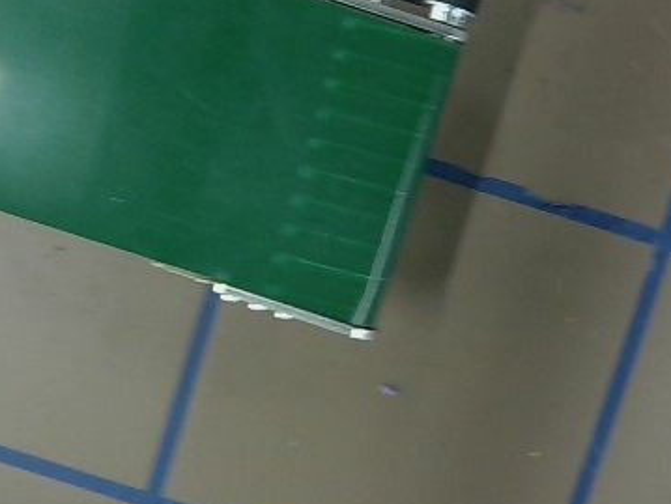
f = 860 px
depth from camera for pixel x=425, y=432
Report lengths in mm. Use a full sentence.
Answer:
Measured from the camera, pixel x=425, y=432 is 512 millimetres away.
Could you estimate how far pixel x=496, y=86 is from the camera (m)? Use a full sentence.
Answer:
The range from the camera to pixel x=496, y=86 is 0.482 metres.
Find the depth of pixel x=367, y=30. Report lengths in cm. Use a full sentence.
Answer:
Pixel x=367, y=30 lies at roughly 41.0 centimetres from the camera.
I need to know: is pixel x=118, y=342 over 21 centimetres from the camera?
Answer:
yes
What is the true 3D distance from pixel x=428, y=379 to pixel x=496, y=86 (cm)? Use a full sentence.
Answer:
From pixel x=428, y=379 to pixel x=496, y=86 it is 17.4 centimetres.
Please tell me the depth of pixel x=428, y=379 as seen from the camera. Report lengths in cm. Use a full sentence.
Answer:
Measured from the camera, pixel x=428, y=379 is 50.8 centimetres away.
